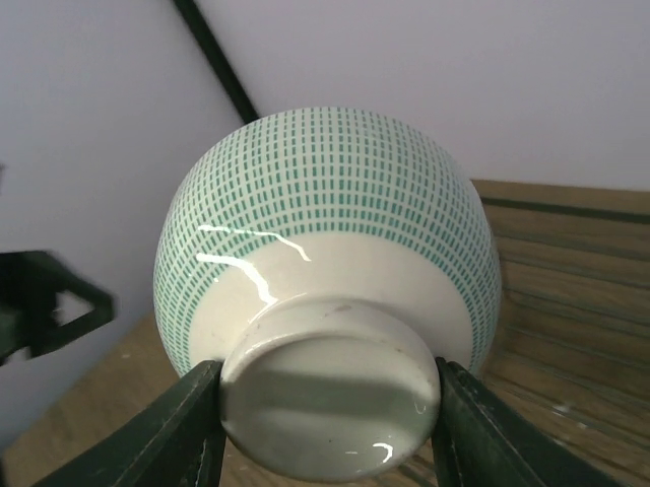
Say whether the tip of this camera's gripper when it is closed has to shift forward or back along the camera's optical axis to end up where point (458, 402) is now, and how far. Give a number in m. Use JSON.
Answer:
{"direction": "back", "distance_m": 0.018}

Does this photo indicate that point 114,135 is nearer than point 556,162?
No

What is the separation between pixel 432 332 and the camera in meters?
0.088

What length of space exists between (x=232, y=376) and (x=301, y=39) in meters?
0.622

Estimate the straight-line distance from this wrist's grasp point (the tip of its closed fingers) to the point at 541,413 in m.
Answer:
0.313

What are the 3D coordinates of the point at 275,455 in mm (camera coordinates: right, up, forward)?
(-10, -47, 87)

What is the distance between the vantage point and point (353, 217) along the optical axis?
85mm

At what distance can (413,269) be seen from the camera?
86mm

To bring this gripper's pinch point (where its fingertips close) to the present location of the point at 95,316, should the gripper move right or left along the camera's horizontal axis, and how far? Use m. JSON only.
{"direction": "left", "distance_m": 0.130}

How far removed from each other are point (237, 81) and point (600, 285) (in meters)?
0.689

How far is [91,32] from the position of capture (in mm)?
613

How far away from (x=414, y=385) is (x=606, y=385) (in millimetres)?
336

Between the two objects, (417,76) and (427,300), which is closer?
(427,300)

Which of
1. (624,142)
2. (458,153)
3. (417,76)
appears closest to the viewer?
(624,142)

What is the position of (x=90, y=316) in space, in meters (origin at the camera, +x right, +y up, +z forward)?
(-0.132, -0.041, 0.223)

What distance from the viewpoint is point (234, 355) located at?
7.8 centimetres

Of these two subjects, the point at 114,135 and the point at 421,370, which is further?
the point at 114,135

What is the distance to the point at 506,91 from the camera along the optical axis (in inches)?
18.10

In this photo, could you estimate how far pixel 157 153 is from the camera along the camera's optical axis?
2.358ft

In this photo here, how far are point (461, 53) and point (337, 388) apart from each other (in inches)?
19.02

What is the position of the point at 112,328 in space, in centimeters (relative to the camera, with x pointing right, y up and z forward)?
(-38.5, -15.5, 71.8)

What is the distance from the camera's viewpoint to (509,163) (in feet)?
1.729

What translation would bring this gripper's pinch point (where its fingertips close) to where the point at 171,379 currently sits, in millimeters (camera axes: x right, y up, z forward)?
(-212, -155, 450)

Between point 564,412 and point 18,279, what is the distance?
407 mm

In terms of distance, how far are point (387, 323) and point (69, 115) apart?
2.325 feet

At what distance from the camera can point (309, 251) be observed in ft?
0.273

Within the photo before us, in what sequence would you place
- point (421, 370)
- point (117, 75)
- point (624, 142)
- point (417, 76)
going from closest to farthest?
point (421, 370) → point (624, 142) → point (417, 76) → point (117, 75)
